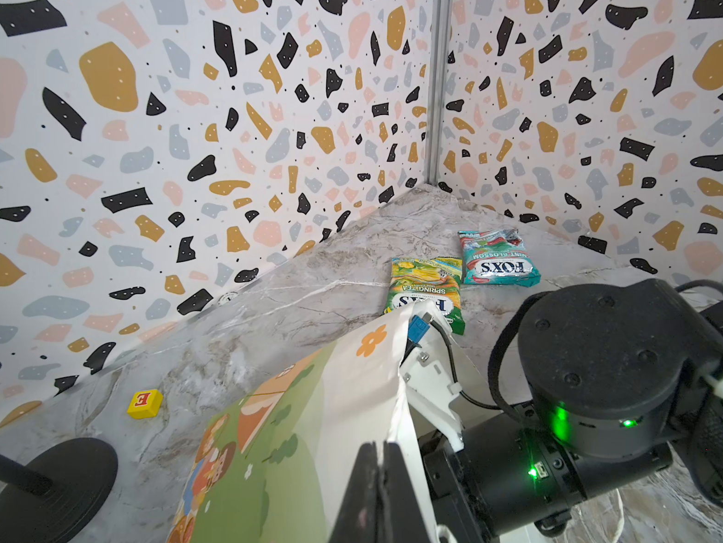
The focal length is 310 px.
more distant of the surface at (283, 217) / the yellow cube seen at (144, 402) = The surface at (283, 217).
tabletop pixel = (282, 302)
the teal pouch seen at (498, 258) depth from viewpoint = 54.8 centimetres.
